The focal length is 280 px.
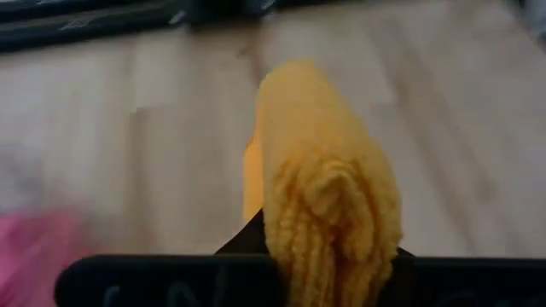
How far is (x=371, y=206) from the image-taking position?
64 mm

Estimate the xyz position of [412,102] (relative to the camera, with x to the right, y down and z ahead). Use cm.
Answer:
(14.2, -5.5, 28.4)

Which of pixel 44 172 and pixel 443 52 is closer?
pixel 44 172

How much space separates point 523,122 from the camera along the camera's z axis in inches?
10.71

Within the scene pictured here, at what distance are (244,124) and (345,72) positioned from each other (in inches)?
4.98

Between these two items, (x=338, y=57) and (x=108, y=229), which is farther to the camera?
(x=338, y=57)

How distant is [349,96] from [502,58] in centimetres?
18.7

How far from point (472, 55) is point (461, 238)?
0.700 feet

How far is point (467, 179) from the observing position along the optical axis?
24.7 cm

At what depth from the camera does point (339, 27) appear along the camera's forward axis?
0.334m

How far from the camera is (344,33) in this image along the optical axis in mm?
329

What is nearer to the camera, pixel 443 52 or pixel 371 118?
pixel 371 118

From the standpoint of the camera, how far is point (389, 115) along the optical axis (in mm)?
278

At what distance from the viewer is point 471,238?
22.5 centimetres

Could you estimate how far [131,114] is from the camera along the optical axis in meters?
0.284

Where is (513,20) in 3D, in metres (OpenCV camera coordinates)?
(0.291, -0.165, 0.334)

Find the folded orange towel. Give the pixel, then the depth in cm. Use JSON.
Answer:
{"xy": [328, 243], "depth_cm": 6.3}
